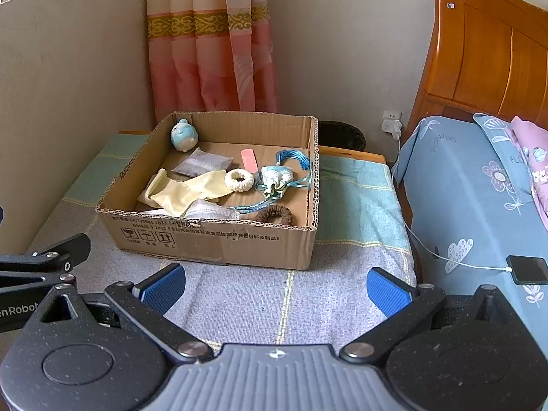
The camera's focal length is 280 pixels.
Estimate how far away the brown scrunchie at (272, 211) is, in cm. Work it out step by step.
True size ≈ 4.4 cm
Opposite edges: (258, 212), (293, 216)
Size in pixels = √((293 − 258)² + (216 − 212)²) = 35 px
Depth = focal length × true size ÷ size in pixels = 280 × 4.4 ÷ 35 = 35.2 cm
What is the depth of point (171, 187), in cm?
37.9
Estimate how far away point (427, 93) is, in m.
0.888
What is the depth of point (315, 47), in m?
0.992
